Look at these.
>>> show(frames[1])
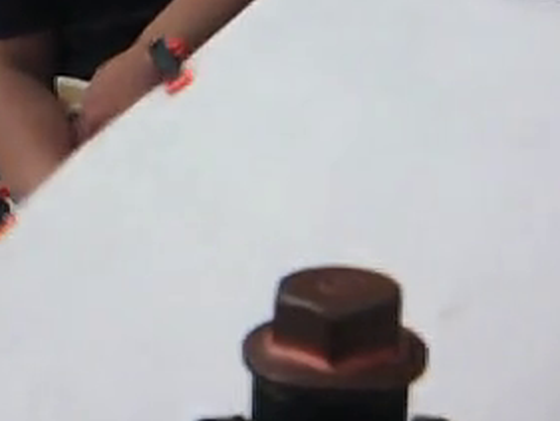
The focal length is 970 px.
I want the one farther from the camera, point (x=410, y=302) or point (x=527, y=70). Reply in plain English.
Point (x=527, y=70) is further.

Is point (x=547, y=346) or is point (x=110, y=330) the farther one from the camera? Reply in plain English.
The more distant is point (x=110, y=330).

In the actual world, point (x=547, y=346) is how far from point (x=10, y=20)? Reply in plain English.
Looks like 78.8 centimetres.

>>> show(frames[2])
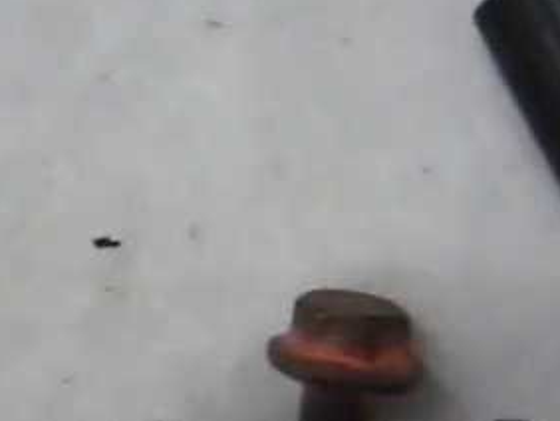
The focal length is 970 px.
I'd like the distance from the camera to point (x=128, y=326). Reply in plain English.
Maybe 14.5 centimetres.

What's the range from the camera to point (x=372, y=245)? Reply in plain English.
It's about 13.8 centimetres away.

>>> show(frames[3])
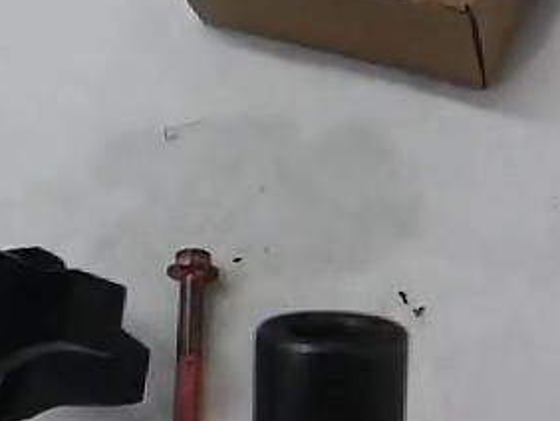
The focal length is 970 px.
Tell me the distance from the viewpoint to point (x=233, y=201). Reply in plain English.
Close to 42.2 centimetres.

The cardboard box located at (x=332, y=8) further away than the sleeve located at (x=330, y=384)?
yes

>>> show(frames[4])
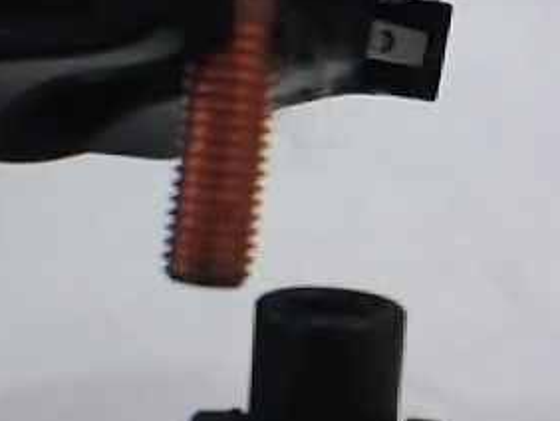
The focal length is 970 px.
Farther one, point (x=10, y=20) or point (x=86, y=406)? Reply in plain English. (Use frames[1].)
I think point (x=10, y=20).

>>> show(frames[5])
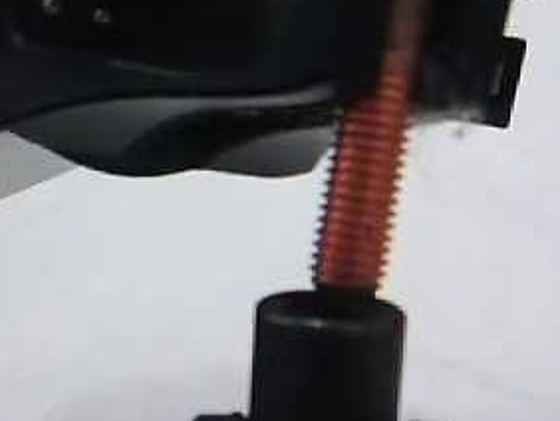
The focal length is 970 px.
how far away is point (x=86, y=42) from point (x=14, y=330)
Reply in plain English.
My estimate is 41.5 centimetres.

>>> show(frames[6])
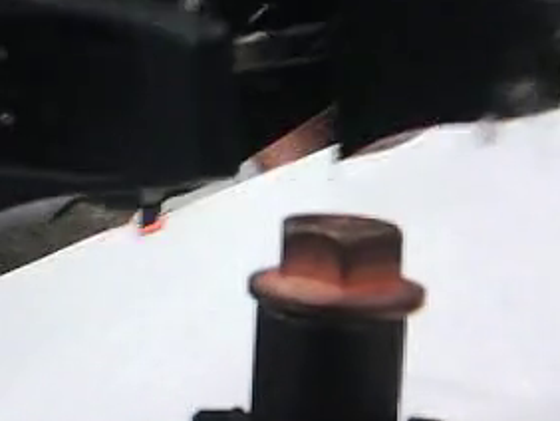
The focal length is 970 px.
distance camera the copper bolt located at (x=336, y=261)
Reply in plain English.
Roughly 11.0 centimetres from the viewpoint.

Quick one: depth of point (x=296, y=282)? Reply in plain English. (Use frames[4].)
About 42.9 centimetres from the camera.

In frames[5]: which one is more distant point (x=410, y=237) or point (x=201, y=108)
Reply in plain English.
Point (x=410, y=237) is further away.

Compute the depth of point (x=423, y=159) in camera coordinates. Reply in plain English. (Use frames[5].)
Depth: 50.8 centimetres.

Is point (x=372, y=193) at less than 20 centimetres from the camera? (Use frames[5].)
yes

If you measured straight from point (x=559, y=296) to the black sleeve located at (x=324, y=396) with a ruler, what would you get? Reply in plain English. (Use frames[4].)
Just about 27.8 centimetres.

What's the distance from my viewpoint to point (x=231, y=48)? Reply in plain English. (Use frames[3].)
46.2 centimetres or so.

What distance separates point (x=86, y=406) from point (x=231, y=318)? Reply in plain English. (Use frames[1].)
I get 7.5 centimetres.

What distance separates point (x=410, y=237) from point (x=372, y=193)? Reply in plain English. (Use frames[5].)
~34.2 centimetres

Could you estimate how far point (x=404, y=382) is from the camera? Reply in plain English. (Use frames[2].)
About 12.1 centimetres.

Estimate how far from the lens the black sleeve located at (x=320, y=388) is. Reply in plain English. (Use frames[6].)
The black sleeve located at (x=320, y=388) sits about 10.8 centimetres away.

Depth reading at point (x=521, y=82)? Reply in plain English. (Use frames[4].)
51.3 centimetres, roughly.

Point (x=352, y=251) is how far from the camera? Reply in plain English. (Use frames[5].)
Close to 11.5 centimetres.

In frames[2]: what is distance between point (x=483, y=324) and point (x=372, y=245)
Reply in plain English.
Around 1.9 centimetres, point to point.

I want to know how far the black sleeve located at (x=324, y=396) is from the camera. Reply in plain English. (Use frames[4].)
Estimated at 10.8 centimetres.

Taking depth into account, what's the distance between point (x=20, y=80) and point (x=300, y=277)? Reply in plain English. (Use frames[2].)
It comes to 5.1 centimetres.

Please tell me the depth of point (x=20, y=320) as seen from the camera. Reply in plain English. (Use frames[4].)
Roughly 48.1 centimetres.

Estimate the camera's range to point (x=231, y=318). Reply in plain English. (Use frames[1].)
40.4 centimetres from the camera.

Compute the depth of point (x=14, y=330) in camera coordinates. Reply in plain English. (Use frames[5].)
Somewhere near 52.3 centimetres.

